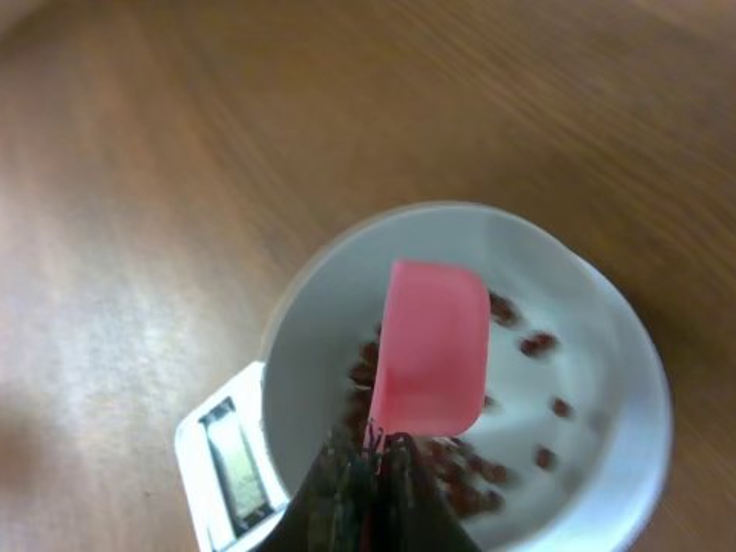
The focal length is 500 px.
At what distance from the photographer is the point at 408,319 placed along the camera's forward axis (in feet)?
0.365

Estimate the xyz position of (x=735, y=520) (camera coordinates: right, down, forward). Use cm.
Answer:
(13.4, 9.0, 17.8)

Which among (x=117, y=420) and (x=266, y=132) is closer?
(x=117, y=420)

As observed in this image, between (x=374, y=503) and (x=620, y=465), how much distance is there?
0.419 feet

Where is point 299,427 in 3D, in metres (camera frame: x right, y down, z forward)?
(-0.025, 0.055, 0.181)

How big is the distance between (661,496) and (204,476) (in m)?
0.207

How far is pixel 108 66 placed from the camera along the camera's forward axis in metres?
0.545

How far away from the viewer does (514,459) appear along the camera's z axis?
176 mm

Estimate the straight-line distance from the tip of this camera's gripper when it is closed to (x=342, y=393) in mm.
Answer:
112

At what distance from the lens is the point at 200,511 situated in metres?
0.246

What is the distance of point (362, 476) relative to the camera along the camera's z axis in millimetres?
75

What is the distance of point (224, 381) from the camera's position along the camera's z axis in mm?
295

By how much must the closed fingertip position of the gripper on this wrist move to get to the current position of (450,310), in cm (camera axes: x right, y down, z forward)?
(1.7, -2.7, 1.7)

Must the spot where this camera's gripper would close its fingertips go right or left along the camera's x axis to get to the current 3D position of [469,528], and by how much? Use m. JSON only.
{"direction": "right", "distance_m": 0.033}

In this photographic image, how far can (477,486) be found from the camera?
17.6 cm

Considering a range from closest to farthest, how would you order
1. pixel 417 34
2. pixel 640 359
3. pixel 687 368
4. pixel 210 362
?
1. pixel 640 359
2. pixel 687 368
3. pixel 210 362
4. pixel 417 34

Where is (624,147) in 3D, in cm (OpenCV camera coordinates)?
(13.8, -6.9, 26.3)

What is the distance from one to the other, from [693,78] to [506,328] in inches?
7.50

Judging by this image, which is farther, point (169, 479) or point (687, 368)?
point (169, 479)

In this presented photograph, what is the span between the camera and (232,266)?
13.19 inches

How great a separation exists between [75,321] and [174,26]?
33.4cm

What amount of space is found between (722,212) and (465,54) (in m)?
0.194

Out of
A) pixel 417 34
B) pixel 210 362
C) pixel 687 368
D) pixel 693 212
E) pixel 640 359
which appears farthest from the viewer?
pixel 417 34

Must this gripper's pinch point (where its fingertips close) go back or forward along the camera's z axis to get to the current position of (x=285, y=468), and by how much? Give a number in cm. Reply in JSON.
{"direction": "forward", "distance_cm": 6.9}

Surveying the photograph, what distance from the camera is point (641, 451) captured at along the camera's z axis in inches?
6.56

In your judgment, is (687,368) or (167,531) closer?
(687,368)

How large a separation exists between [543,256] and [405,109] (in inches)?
8.08
